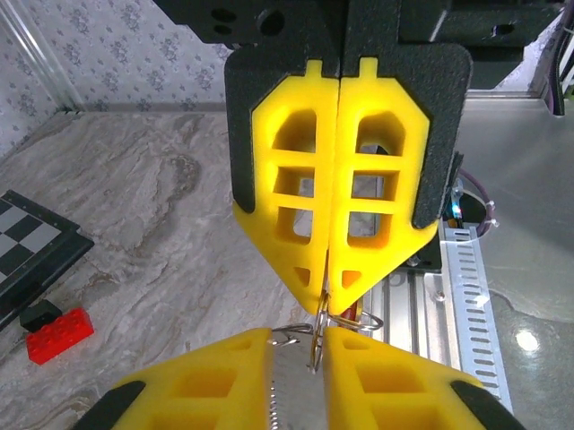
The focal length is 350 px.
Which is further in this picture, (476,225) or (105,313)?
(476,225)

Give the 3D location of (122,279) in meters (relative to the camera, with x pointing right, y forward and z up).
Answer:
(-0.223, 0.462, -0.085)

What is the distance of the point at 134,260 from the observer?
482mm

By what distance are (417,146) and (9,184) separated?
0.77m

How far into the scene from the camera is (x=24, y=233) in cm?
48.3

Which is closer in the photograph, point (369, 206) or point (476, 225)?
point (369, 206)

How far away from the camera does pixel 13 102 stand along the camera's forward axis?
28.64 inches

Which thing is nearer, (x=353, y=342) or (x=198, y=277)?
(x=353, y=342)

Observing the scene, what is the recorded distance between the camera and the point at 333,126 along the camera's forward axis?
0.08 metres

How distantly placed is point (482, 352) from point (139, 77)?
813 millimetres

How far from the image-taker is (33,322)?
40.3 centimetres

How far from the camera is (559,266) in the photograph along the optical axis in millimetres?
409

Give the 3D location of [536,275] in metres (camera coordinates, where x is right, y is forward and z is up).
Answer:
(0.285, 0.404, -0.069)

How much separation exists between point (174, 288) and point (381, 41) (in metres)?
0.43

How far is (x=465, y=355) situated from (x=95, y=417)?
38.1cm

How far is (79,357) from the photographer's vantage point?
1.301 feet

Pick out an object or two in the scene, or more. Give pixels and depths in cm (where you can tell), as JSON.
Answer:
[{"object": "rail", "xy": [453, 287], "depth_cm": 40.6}, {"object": "ribbed silvery strip", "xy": [273, 414]}]

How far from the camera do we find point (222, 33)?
0.325 feet
